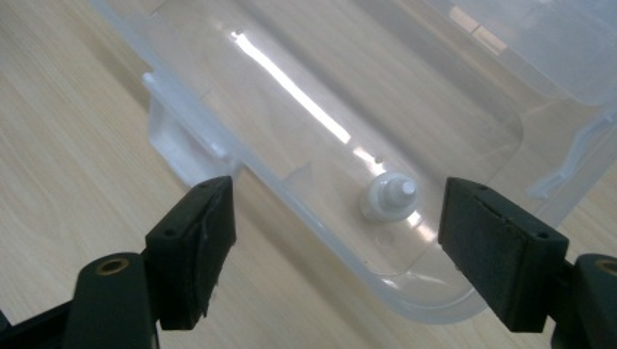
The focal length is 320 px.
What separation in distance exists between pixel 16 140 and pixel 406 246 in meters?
0.327

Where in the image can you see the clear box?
(379, 109)

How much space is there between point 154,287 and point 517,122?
0.283 metres

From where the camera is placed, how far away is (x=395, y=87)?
263mm

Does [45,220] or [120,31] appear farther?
[120,31]

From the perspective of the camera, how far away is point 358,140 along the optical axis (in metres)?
0.255

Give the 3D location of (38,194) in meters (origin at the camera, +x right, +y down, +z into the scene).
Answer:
(-0.215, 0.016, 0.251)

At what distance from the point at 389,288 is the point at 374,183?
0.089 meters

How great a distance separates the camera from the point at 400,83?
0.864ft

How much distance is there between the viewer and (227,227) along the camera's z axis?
0.093 meters

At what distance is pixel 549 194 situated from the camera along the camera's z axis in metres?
0.157

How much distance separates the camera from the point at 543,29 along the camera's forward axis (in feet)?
0.884

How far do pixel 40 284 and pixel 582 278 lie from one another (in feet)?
1.040

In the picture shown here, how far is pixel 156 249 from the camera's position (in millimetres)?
67

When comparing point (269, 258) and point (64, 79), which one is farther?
point (64, 79)

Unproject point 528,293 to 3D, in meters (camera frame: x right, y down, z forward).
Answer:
(0.048, 0.026, 0.069)

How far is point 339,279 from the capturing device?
23.4 centimetres

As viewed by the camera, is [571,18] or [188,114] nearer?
[188,114]
